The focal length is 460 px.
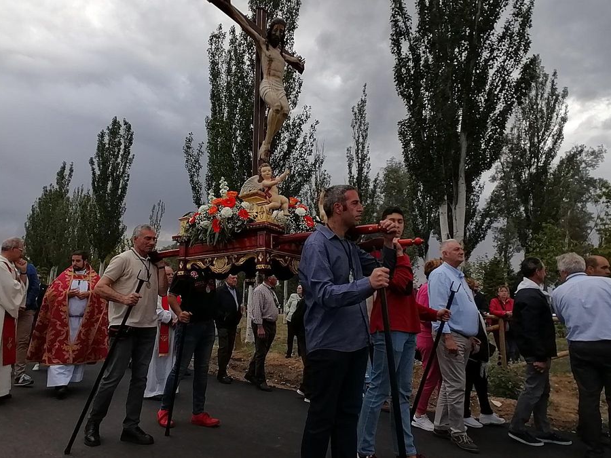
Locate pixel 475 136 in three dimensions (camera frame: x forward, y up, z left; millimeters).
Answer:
(12742, 2523, -4589)

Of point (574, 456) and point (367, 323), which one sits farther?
point (574, 456)

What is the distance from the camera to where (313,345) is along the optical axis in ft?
8.49

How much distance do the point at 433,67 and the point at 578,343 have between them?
10.3m

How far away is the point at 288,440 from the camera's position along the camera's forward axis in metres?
4.33

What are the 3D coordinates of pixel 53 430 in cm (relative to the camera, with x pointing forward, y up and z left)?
(406, -186, 233)

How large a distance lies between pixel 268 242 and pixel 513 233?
30.9 m

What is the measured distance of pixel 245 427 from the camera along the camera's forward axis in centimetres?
463

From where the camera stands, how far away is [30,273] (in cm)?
683

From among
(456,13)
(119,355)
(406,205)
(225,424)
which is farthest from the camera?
(406,205)

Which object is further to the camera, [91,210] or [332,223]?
[91,210]

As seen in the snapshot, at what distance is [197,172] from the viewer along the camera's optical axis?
51.9ft

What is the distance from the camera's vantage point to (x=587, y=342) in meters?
4.21

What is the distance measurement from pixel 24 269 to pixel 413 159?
10.7 meters

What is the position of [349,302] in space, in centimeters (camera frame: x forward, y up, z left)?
(233, -37, -22)

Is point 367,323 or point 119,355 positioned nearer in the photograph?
point 367,323

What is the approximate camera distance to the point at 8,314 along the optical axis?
5.12 m

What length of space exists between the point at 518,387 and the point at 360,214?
5.39 meters

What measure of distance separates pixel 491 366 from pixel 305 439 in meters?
5.48

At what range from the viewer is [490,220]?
16984 mm

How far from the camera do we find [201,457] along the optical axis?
11.8ft

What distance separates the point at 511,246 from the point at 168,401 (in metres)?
31.7

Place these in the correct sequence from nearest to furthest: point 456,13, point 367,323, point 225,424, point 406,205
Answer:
1. point 367,323
2. point 225,424
3. point 456,13
4. point 406,205
